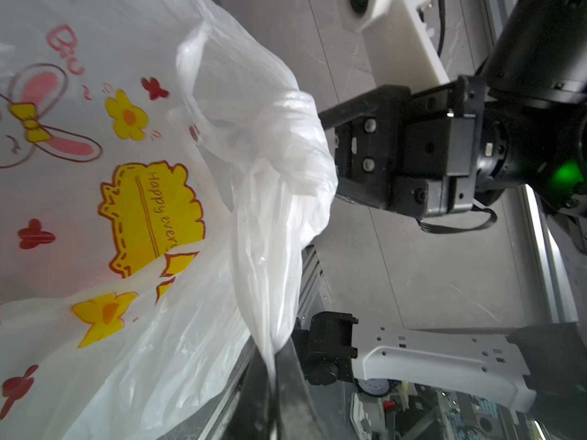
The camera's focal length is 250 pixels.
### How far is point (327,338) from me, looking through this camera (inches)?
14.3

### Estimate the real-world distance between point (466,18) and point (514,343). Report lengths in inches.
19.9

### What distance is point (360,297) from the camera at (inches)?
29.6

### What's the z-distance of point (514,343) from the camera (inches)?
13.0

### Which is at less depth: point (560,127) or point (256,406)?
point (256,406)

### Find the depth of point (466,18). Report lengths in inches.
18.2

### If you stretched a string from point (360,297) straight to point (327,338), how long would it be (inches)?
16.5

